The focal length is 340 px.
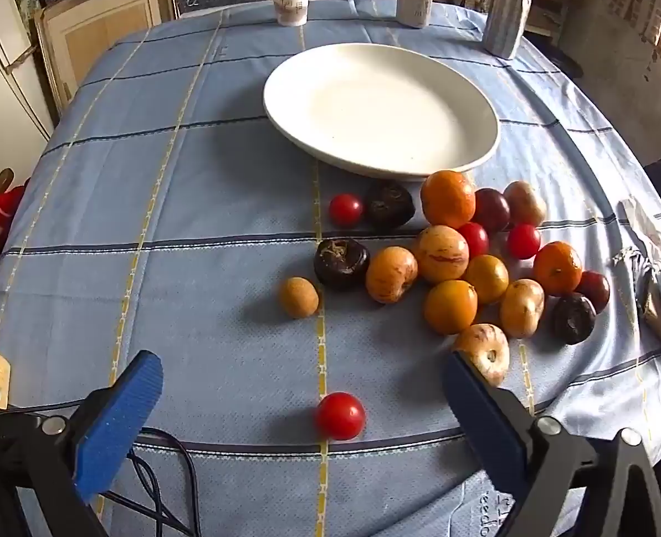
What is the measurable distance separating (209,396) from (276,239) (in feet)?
0.441

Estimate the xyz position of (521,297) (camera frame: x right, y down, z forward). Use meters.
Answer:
(0.138, 0.021, 0.217)

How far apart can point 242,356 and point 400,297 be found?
0.119 meters

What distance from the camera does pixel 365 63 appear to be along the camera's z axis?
38.9 centimetres

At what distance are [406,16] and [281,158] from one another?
438mm

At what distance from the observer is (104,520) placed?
5.98 inches

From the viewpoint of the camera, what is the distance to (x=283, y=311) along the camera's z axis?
24.5cm

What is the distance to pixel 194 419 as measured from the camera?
0.203 metres

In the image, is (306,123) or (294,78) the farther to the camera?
(294,78)

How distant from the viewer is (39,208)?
27.8 cm

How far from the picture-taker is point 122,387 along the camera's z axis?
0.259 ft

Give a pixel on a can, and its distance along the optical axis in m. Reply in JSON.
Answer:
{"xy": [415, 4], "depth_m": 0.461}

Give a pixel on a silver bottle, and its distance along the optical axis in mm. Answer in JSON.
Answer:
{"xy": [508, 8], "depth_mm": 396}

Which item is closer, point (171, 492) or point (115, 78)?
point (171, 492)

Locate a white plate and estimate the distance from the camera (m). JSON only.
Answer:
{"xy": [381, 108], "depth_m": 0.352}

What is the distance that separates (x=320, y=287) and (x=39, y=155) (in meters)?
1.591

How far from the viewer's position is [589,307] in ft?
0.716

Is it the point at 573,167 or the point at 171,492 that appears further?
the point at 573,167

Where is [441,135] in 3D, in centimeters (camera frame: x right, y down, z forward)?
(12.3, -14.2, 33.6)

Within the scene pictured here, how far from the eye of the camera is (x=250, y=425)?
20.5 centimetres

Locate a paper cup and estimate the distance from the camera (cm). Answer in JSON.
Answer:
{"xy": [290, 3], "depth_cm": 44.8}
